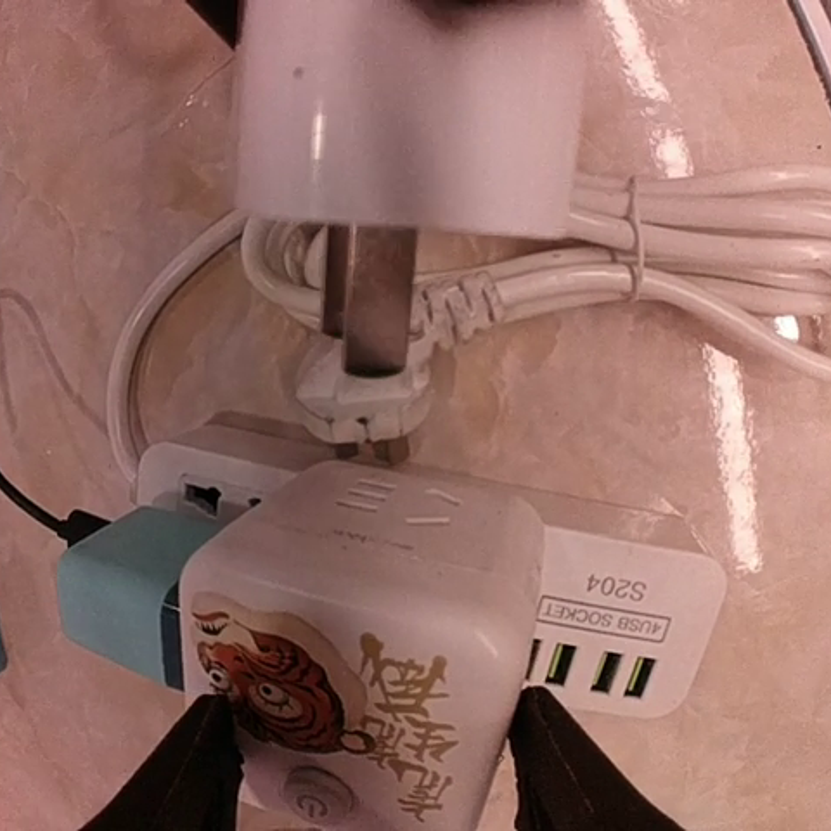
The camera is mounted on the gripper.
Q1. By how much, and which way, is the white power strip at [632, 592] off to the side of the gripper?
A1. 6.3 cm to the right, approximately.

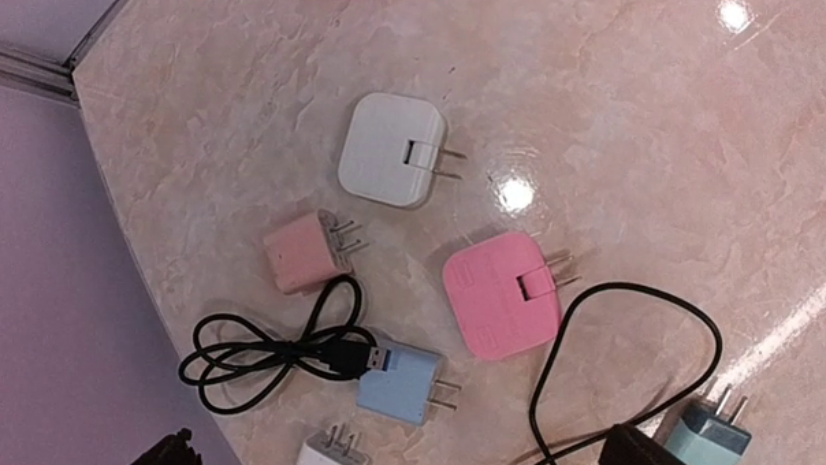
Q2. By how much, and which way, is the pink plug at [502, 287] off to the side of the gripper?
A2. 6.0 cm to the right, approximately.

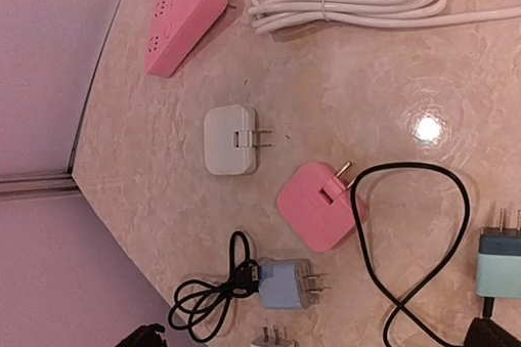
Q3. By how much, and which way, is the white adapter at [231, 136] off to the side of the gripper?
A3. 7.2 cm to the left, approximately.

